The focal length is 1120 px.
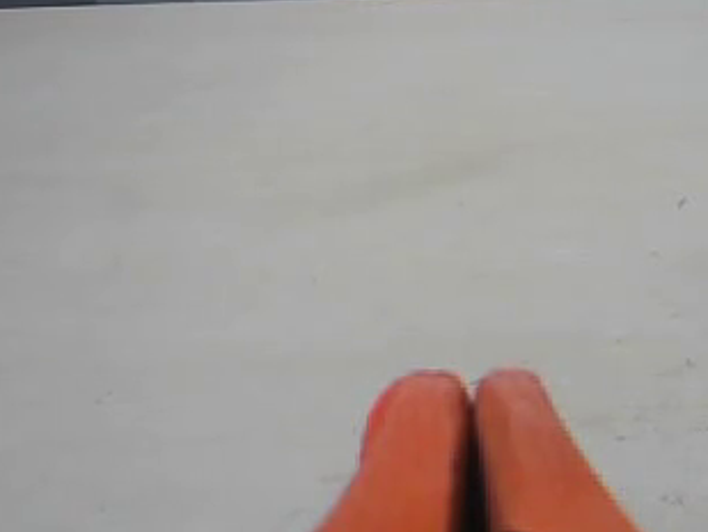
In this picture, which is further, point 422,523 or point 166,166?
point 166,166

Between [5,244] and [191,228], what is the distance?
79mm

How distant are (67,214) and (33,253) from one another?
0.097 feet

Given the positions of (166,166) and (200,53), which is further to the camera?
(200,53)

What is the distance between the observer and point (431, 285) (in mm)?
447

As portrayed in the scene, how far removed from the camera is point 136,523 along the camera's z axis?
36.8cm

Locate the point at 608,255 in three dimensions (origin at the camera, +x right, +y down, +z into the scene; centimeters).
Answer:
(10.2, -0.4, 44.9)

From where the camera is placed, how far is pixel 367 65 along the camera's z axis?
0.612 metres

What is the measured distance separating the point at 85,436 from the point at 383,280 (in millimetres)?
125

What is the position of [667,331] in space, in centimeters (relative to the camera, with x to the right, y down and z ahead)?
(11.5, 2.4, 40.9)

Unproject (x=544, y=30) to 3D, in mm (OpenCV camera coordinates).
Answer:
(108, -133, 625)

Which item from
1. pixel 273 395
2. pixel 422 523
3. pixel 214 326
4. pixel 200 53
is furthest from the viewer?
pixel 200 53

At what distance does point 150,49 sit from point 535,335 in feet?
1.110

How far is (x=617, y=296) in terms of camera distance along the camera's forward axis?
427mm

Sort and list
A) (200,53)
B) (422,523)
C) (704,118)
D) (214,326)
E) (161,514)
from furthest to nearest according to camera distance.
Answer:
(200,53)
(704,118)
(214,326)
(161,514)
(422,523)

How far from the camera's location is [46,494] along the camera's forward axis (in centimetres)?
38.4

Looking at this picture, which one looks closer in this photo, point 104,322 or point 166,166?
point 104,322

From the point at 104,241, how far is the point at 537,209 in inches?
7.34

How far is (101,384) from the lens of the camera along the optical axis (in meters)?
0.423

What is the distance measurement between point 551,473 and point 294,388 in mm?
318

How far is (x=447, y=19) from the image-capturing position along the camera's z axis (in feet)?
2.129

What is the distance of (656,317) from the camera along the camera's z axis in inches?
16.40

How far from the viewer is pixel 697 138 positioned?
513 millimetres
